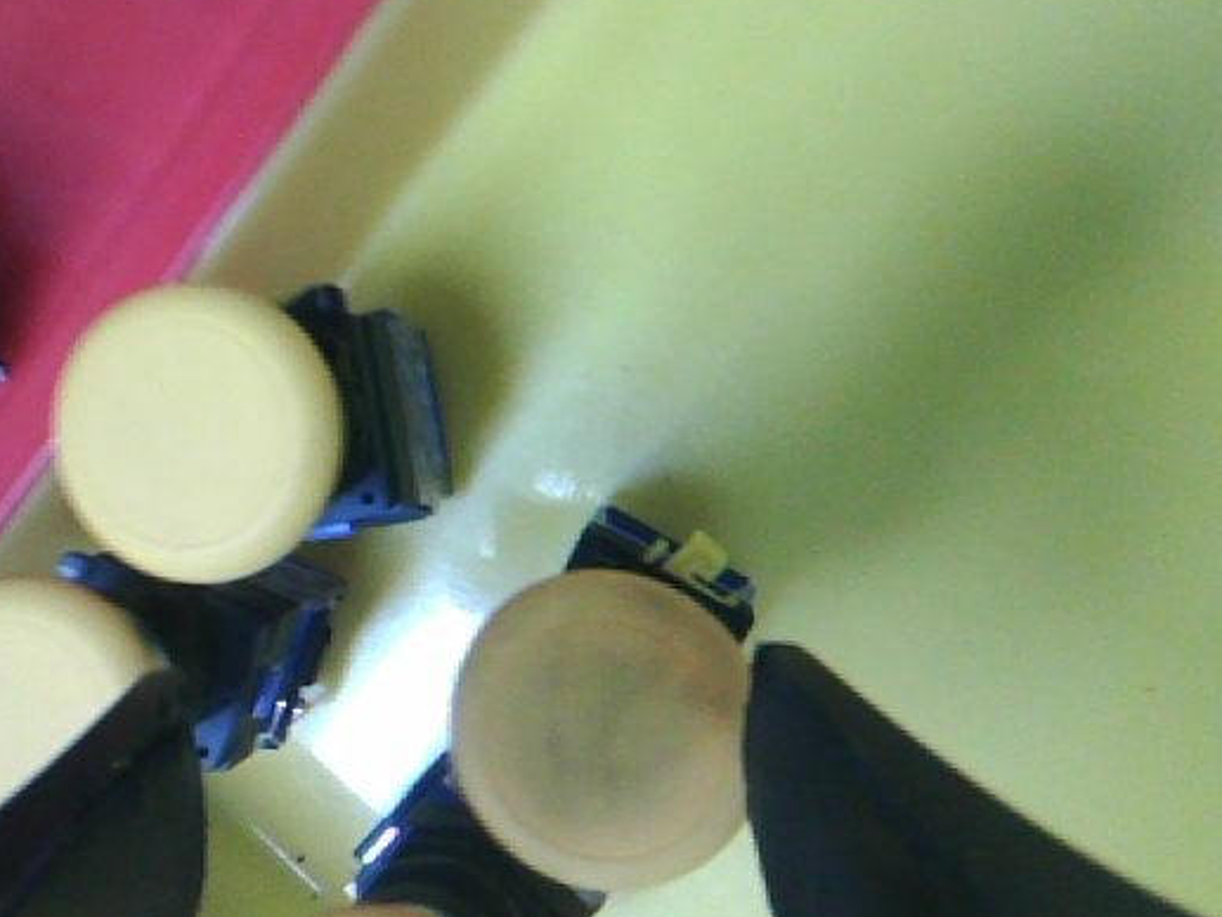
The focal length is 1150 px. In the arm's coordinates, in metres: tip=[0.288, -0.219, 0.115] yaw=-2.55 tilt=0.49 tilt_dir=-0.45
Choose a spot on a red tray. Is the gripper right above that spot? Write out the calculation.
Red tray: pixel (67, 83)
Going straight down, the gripper lands at: (524, 711)
Error right in the picture: about -0.104 m
Error up in the picture: about 0.111 m
Picture right, in the arm's axes = (cos(yaw), sin(yaw)) = (cos(-2.55), sin(-2.55)) = (-0.830, -0.558)
Picture up, in the arm's axes = (-sin(yaw), cos(yaw)) = (0.558, -0.830)
Move = error right * picture right + error up * picture up = -0.104 * (-0.830, -0.558) + 0.111 * (0.558, -0.830) = (0.148, -0.034) m
Target = tip + move = (0.288, -0.219) + (0.148, -0.034) = (0.436, -0.253) m
Length of the move = sqrt(0.148^2 + (-0.034)^2) = 0.152 m
Lined up (within 0.02 m)? 0.152 >= 0.02, so no
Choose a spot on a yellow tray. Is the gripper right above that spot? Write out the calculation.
Yellow tray: pixel (892, 246)
Going straight down, the gripper lands at: (524, 711)
Error right in the picture: about 0.050 m
Error up in the picture: about 0.066 m
Picture right, in the arm's axes = (cos(yaw), sin(yaw)) = (cos(-2.55), sin(-2.55)) = (-0.830, -0.558)
Picture up, in the arm's axes = (-sin(yaw), cos(yaw)) = (0.558, -0.830)
Move = error right * picture right + error up * picture up = 0.050 * (-0.830, -0.558) + 0.066 * (0.558, -0.830) = (-0.005, -0.083) m
Target = tip + move = (0.288, -0.219) + (-0.005, -0.083) = (0.283, -0.302) m
Length of the move = sqrt((-0.005)^2 + (-0.083)^2) = 0.083 m
Lined up (within 0.02 m)? 0.083 >= 0.02, so no
